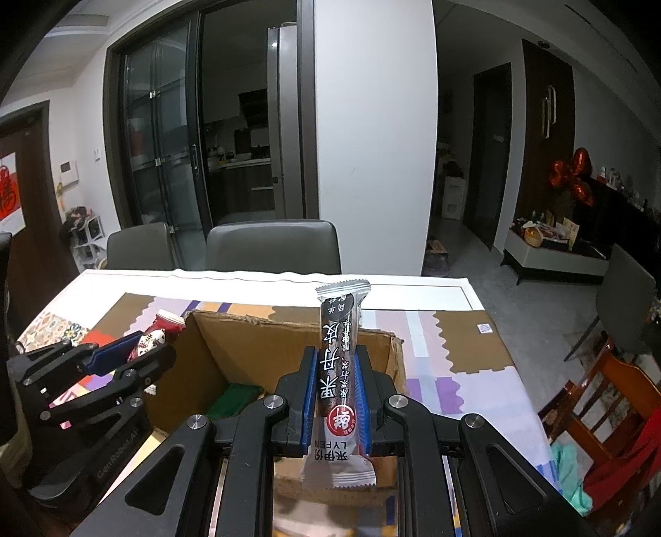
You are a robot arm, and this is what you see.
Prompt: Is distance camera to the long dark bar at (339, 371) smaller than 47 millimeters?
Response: no

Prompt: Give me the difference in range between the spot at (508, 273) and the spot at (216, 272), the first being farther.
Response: approximately 1358 millimeters

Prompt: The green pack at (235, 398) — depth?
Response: approximately 308 millimeters

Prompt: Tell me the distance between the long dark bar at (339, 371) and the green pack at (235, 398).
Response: approximately 274 millimeters

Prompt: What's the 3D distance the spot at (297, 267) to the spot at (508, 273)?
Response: approximately 2206 millimeters

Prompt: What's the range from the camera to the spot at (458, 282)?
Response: approximately 586 millimeters

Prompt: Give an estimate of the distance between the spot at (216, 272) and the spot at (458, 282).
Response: approximately 637 millimeters

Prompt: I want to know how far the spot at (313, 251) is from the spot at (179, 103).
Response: approximately 1441 millimeters

